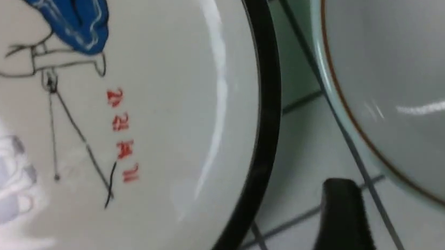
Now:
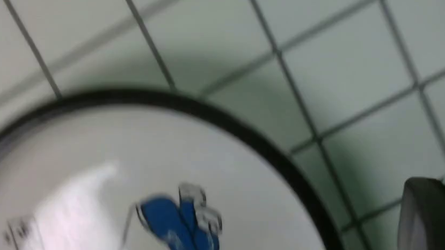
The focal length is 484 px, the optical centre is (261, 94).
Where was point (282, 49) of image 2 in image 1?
out of view
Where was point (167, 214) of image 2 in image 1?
out of view
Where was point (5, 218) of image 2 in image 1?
out of view
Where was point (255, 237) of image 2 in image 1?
[153, 4]
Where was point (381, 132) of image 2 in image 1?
out of view
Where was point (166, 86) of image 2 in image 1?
out of view
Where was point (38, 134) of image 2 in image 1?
out of view
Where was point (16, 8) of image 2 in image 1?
out of view
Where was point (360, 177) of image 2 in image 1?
out of view
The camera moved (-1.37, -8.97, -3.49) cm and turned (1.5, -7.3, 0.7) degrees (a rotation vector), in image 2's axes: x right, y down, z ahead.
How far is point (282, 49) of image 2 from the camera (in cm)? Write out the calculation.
In image 1: out of view, so can't triangulate
Estimated depth ~ 20.5 cm
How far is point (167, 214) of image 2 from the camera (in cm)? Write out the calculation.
In image 1: out of view, so can't triangulate
Estimated depth ~ 21.3 cm
